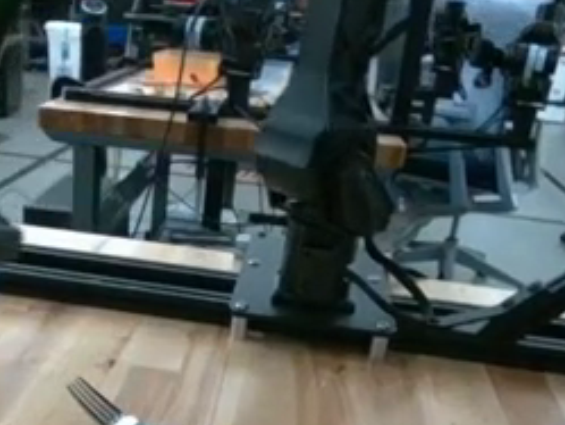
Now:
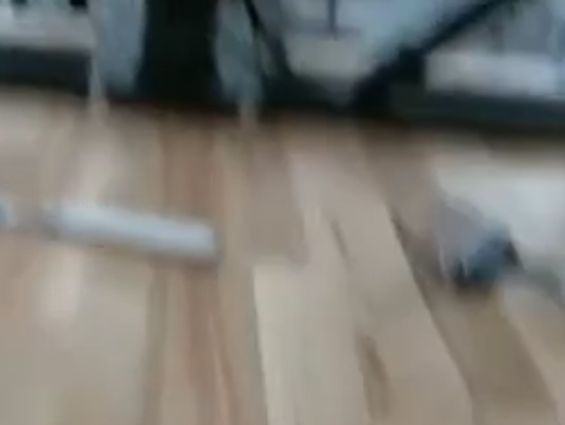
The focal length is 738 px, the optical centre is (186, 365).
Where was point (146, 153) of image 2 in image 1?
[281, 381]
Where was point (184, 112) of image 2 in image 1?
[317, 344]
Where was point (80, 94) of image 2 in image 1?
[222, 323]
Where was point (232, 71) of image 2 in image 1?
[365, 308]
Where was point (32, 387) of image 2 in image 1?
out of view
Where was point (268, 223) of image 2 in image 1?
out of view
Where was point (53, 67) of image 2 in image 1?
[200, 297]
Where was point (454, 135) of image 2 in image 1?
out of view
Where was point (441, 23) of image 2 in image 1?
out of view
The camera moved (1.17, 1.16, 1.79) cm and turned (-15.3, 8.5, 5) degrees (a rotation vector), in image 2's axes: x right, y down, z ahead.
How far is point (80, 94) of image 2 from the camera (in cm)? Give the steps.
Match in image 1: (222, 323)
Lens distortion: small
Corrected for the turn = (222, 323) rotated by (15.3, -8.5, -5) degrees = (98, 118)
Parallax in y = 118 - 94 = 24 px
Pixels from centre = 118 - 365 = -247 px
Depth = (focal length * move down - pixels from centre * move ahead) / parallax = (738 * 1.16 - (-247) * 1.79) / 24 = (856.08 - (-442.13)) / 24 = 1298.21 / 24 = 54.1 cm
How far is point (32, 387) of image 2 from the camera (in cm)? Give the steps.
Match in image 1: out of view, so can't triangulate
Depth by eye ~ 30.4 cm
